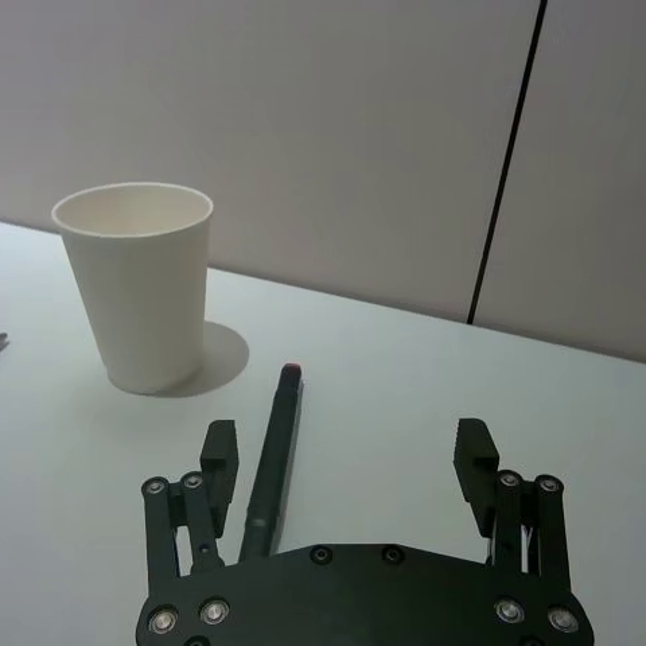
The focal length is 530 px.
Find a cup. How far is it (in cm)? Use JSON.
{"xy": [136, 238], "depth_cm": 26.6}
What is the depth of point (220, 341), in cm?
38.9
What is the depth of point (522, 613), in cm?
10.3
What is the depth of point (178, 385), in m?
0.34
